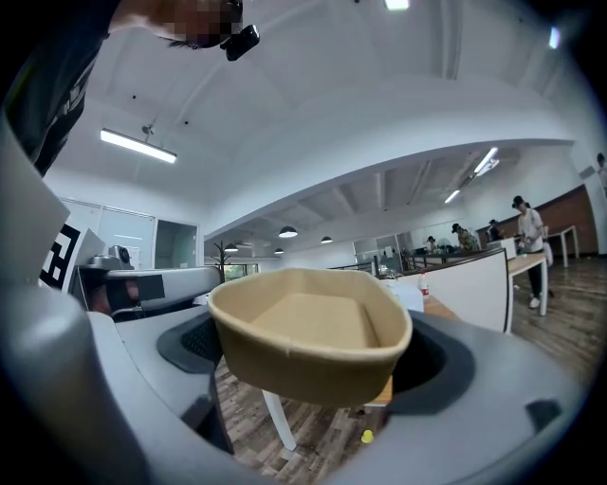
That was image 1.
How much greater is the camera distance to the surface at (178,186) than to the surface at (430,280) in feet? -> 5
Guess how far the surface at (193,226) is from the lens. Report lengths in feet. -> 9
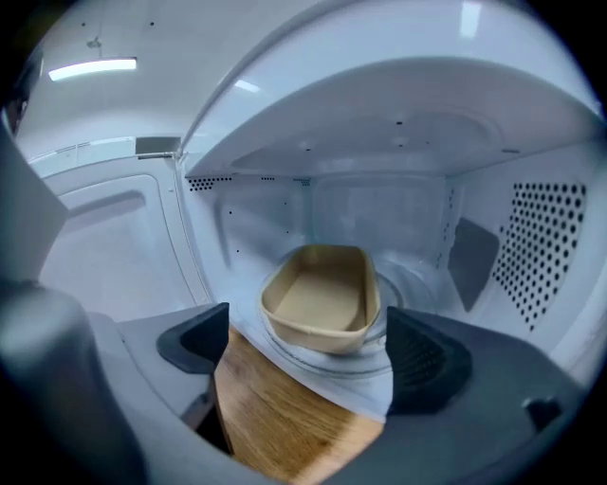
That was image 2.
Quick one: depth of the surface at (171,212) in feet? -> 1
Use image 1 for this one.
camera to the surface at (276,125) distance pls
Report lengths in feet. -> 7
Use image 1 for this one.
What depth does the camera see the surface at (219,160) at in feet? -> 9
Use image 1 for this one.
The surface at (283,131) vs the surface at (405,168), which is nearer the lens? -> surface at (283,131)
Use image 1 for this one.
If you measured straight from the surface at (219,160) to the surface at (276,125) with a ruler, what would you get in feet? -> 5
